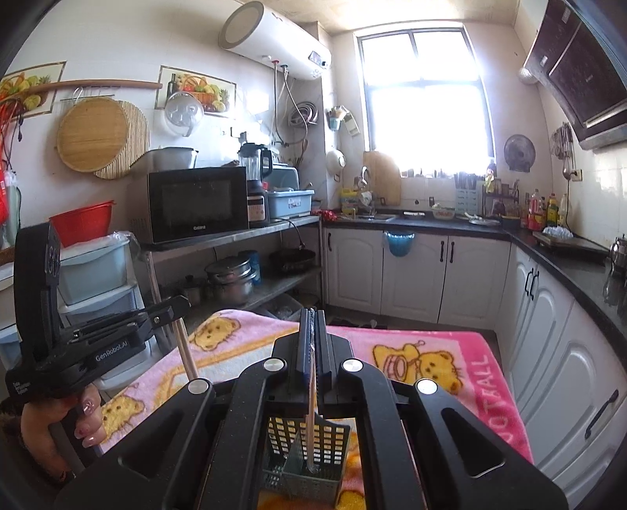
**At what distance from the camera does the spot at (238, 390) appear? [centimeters]**
6.2 cm

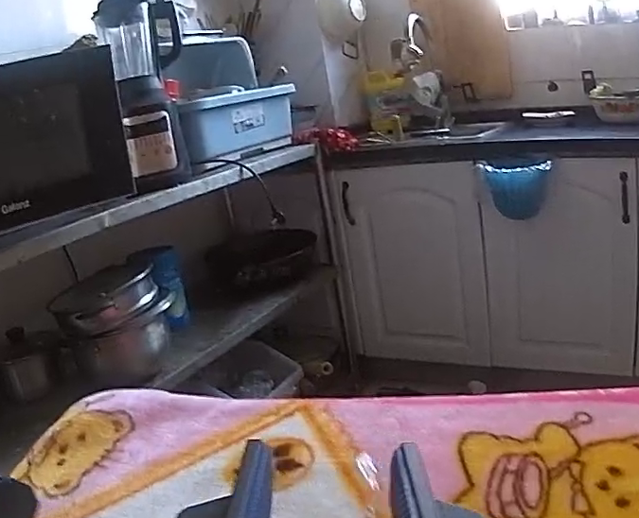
**At what distance from the camera does the spot at (483, 268) appear? [centimeters]**
150.6 cm

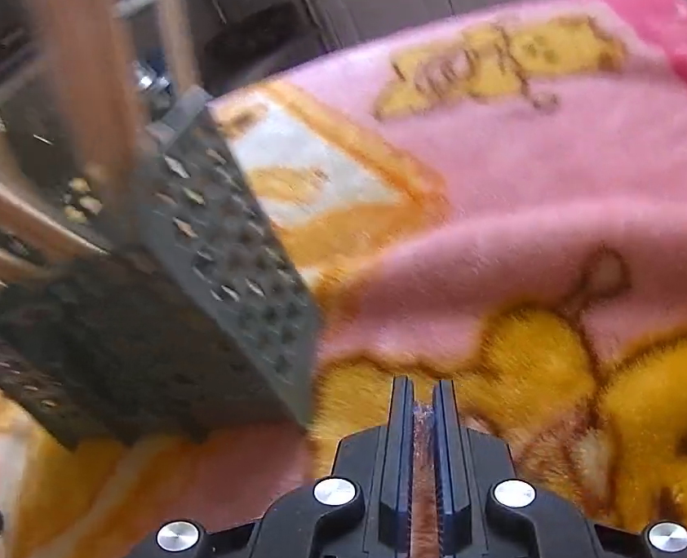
**At what distance from the camera does the spot at (283, 334) appear? [centimeters]**
20.6 cm

